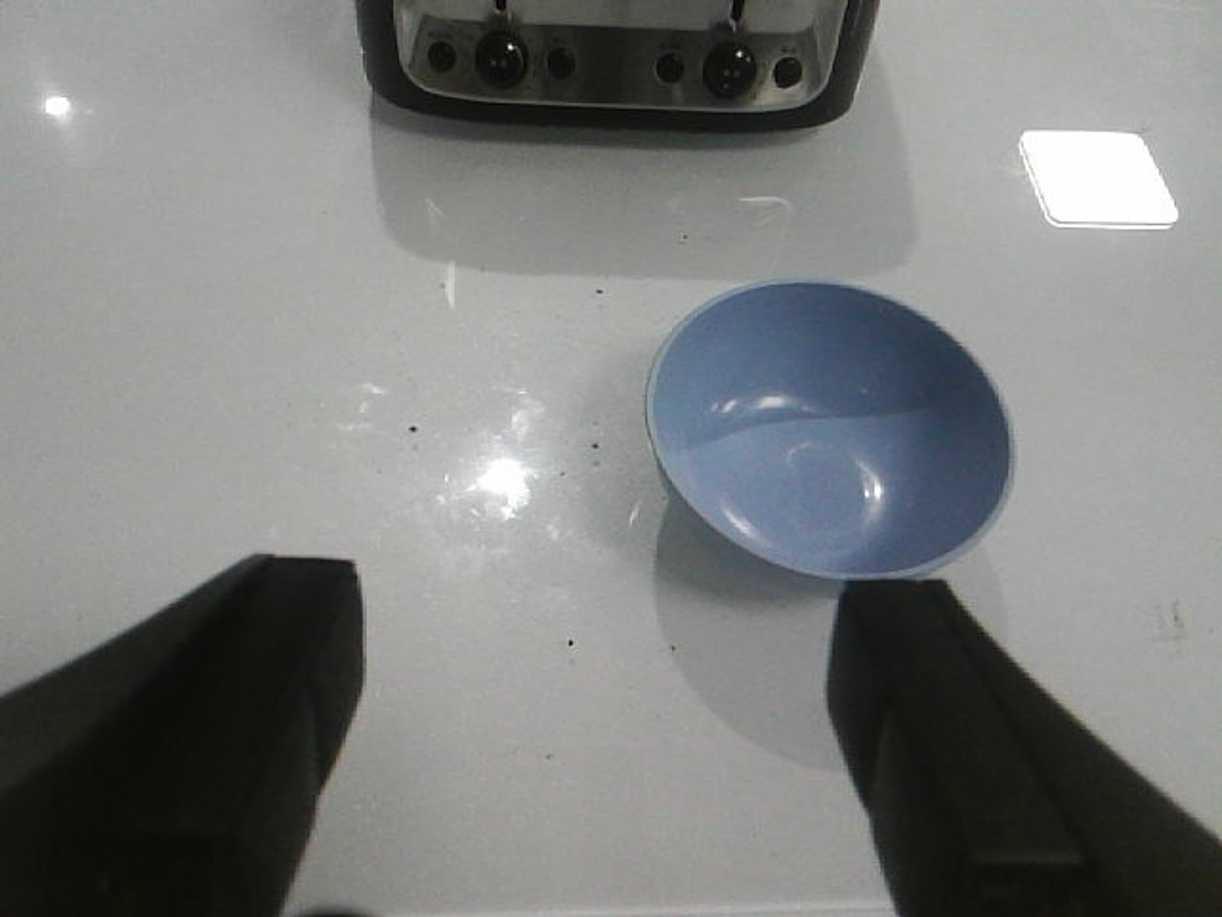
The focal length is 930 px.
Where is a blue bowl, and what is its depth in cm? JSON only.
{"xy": [825, 425], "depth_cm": 40.2}
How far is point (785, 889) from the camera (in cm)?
30.3
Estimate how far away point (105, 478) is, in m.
0.378
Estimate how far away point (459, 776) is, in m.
0.318
